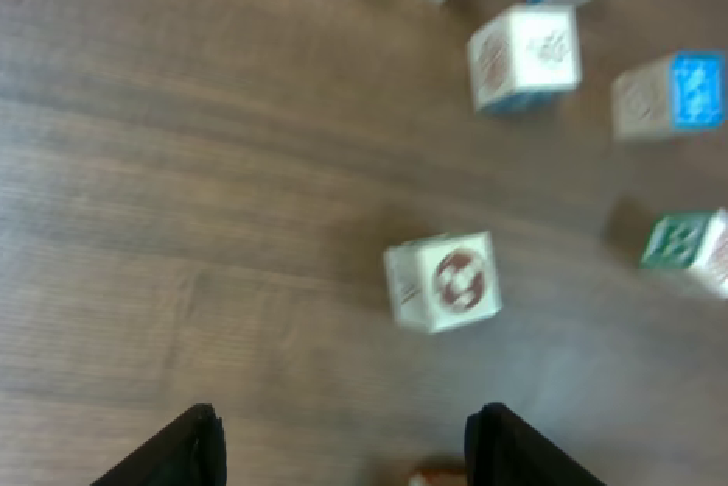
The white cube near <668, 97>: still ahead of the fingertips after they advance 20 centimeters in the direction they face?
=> no
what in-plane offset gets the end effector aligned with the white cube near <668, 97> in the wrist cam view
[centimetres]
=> 13.6 centimeters to the right, 3.7 centimeters up
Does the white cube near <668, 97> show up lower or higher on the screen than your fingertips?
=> higher
